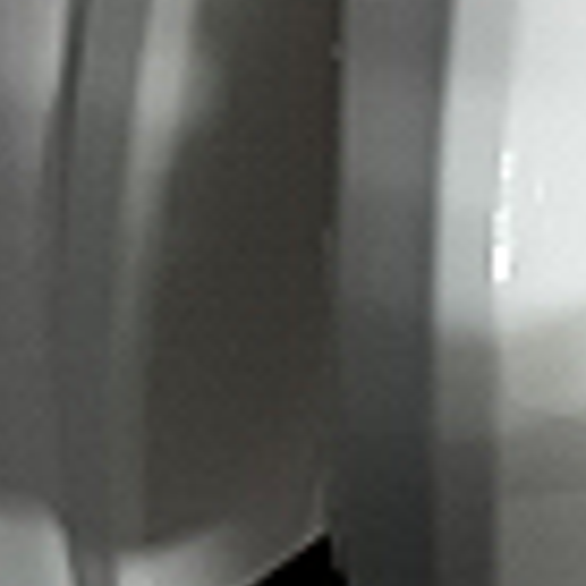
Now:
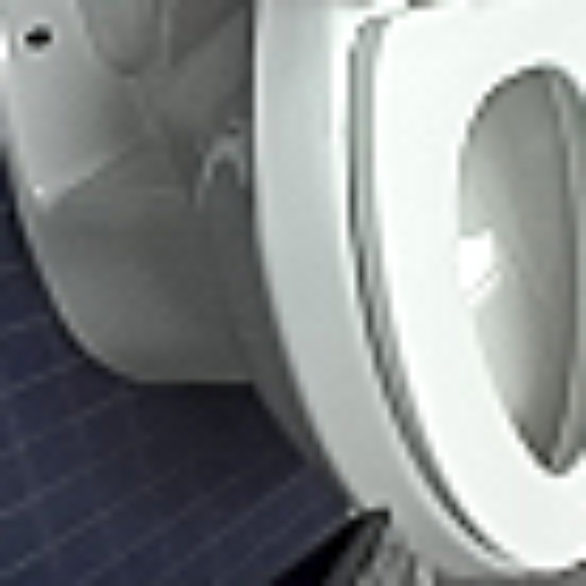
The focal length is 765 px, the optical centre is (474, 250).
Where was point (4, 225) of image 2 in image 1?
out of view
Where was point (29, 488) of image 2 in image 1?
out of view
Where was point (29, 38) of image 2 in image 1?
out of view
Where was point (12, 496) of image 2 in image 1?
out of view
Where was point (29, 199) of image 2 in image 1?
out of view
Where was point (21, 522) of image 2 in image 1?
out of view
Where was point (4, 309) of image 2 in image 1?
out of view
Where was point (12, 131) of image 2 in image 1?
out of view
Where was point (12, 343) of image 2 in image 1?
out of view
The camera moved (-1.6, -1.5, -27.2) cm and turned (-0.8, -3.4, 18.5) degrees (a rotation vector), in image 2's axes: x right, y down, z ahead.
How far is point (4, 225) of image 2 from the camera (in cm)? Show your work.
In image 1: out of view, so can't triangulate
Depth ≈ 65.1 cm
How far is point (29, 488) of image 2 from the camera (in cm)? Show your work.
In image 1: out of view, so can't triangulate
Depth ≈ 67.3 cm
